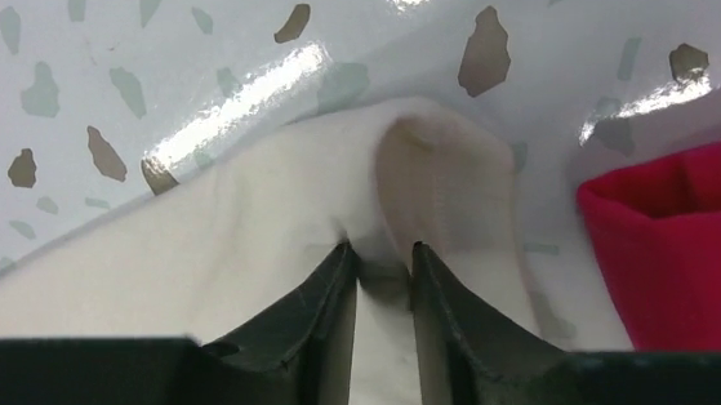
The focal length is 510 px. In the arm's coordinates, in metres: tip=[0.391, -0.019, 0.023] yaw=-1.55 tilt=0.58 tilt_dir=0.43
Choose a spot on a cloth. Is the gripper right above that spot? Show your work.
Cloth: at (689, 226)
Where the gripper would land: (388, 246)
Gap right in the image ≈ 0.073 m
Gap up in the image ≈ 0.024 m
Image right, in the arm's axes = (cos(yaw), sin(yaw)) = (cos(-1.55), sin(-1.55)) = (0.021, -1.000)
Image up, in the arm's axes = (-sin(yaw), cos(yaw)) = (1.000, 0.021)
Move = gap right * image right + gap up * image up = 0.073 * (0.021, -1.000) + 0.024 * (1.000, 0.021) = (0.026, -0.072) m
Target = tip + move = (0.391, -0.019) + (0.026, -0.072) = (0.417, -0.091) m
Distance to move = sqrt(0.026^2 + (-0.072)^2) = 0.077 m
Lined up (within 0.02 m)? 0.077 >= 0.02, so no
